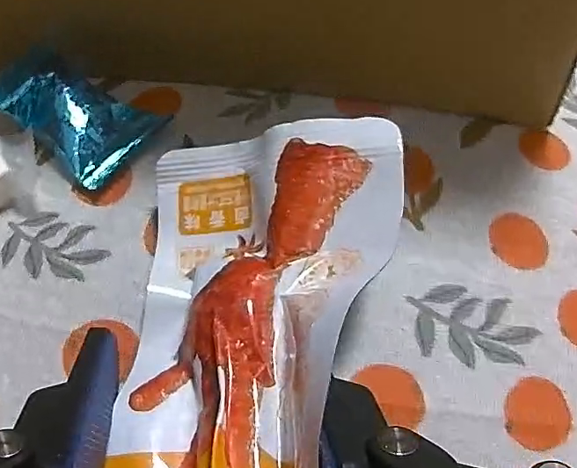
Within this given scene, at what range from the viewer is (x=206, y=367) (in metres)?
0.11

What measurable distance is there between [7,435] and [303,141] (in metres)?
0.10

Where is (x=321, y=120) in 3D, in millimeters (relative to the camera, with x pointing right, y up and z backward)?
(9, 29, -137)

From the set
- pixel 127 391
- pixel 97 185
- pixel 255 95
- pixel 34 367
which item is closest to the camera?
pixel 127 391

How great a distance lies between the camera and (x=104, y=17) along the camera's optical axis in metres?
0.17

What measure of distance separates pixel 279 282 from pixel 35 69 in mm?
122

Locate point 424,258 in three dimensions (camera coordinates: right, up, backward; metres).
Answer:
(0.039, -0.007, -0.152)

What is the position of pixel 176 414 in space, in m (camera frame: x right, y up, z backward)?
(-0.022, -0.038, -0.106)

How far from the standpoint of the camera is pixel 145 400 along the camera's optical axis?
10.7 cm

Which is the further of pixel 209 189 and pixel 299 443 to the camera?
pixel 209 189

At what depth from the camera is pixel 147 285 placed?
5.72 inches

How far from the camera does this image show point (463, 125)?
0.605 feet

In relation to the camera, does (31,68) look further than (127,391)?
Yes

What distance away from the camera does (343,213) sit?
0.416 ft

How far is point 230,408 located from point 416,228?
8.2 centimetres

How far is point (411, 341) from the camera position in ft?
0.45

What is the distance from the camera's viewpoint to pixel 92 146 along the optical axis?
168 millimetres

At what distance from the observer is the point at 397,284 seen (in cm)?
14.7

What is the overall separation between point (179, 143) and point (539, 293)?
125 mm

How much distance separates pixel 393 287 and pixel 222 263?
47 millimetres

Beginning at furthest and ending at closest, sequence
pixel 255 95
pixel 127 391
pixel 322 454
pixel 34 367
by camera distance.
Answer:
pixel 255 95 → pixel 34 367 → pixel 127 391 → pixel 322 454

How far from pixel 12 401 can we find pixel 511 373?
12.9 cm

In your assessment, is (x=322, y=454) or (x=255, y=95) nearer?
(x=322, y=454)
